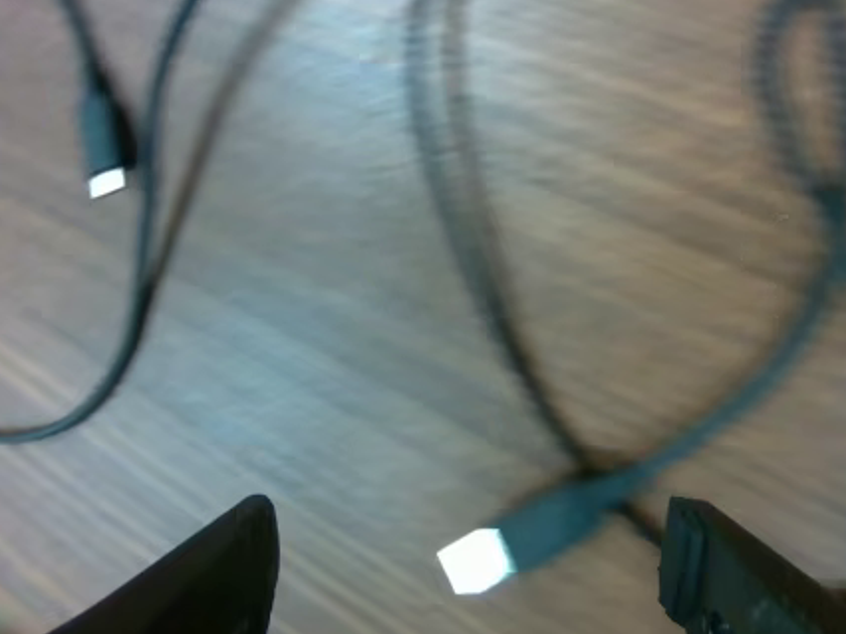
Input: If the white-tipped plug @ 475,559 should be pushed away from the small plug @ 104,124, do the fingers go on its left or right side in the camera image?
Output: Left.
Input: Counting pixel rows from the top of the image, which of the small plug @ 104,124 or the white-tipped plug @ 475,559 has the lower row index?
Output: The small plug.
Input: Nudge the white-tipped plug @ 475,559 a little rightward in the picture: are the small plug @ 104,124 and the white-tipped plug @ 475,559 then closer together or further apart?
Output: Further apart.
